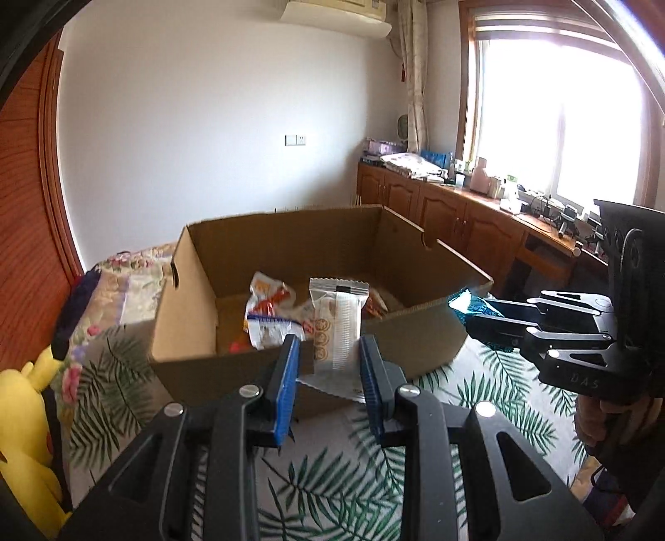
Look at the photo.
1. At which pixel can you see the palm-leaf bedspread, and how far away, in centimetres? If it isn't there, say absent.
(341, 491), 16.0 cm
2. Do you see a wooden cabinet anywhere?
Yes.
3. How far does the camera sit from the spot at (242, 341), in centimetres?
29.9
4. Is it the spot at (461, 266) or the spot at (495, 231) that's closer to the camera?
spot at (461, 266)
